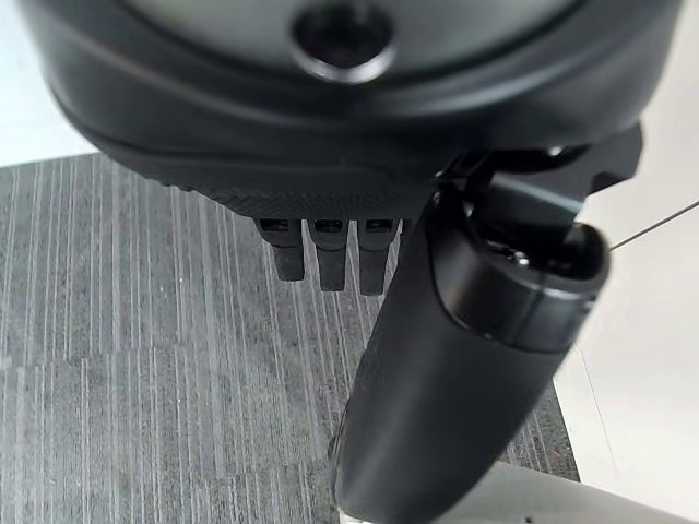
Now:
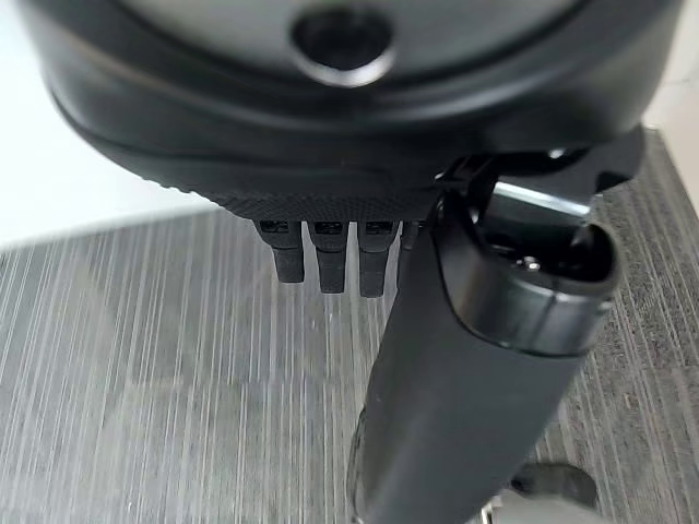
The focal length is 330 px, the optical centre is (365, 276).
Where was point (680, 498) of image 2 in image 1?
hidden
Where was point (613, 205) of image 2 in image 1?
hidden
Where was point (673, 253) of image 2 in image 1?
hidden
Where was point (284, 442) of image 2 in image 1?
[132, 409]
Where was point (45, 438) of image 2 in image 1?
out of view
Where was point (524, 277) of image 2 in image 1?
on the gripper
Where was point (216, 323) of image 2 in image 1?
[49, 296]
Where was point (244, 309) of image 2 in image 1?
[81, 279]
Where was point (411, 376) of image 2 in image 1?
on the gripper
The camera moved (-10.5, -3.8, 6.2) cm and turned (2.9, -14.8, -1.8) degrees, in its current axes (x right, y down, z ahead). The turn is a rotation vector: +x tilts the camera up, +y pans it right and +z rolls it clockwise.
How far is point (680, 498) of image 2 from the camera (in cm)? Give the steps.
In image 1: hidden, so can't triangulate
Depth by eye ≈ 42.6 cm
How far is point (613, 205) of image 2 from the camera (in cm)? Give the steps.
In image 1: hidden, so can't triangulate
Depth by eye ≈ 55.2 cm
